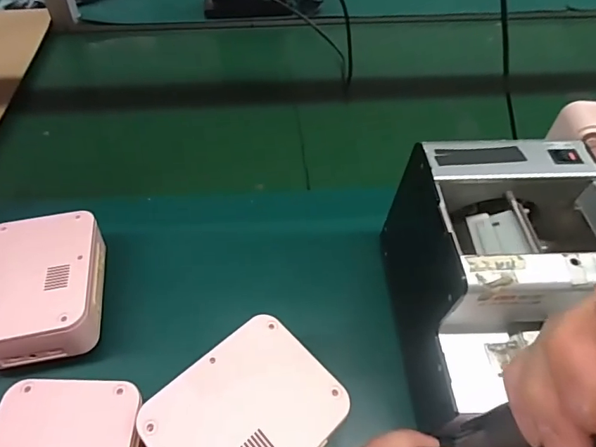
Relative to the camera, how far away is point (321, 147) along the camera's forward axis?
0.563 m

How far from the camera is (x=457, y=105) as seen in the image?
608mm

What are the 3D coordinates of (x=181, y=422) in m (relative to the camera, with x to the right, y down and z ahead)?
(-0.079, 0.133, 0.303)

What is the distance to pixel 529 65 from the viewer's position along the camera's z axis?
45.59 inches

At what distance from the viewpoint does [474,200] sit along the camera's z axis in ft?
1.169

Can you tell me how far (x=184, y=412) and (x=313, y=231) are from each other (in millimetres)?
235

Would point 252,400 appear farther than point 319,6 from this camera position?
No

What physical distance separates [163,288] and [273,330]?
0.132 meters

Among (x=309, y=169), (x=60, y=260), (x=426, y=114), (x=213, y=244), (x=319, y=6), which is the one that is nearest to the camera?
(x=60, y=260)

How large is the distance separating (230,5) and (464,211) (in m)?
0.577

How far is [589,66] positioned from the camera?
114.1 centimetres

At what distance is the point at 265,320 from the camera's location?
0.361 m

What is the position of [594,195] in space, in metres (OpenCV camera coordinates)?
(0.209, -0.021, 0.335)

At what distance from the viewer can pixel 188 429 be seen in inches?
11.83

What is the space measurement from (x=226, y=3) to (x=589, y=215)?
63.2cm

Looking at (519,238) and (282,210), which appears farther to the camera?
(282,210)

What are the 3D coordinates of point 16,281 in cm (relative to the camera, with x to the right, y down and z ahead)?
(-23.4, 4.8, 35.5)

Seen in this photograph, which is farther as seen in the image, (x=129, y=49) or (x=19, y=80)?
(x=129, y=49)

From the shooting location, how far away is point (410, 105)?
62.2cm

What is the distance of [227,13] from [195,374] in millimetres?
635

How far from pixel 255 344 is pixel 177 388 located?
0.064m

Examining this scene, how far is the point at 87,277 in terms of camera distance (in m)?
0.362

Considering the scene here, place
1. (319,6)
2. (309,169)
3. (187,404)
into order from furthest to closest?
(319,6)
(309,169)
(187,404)
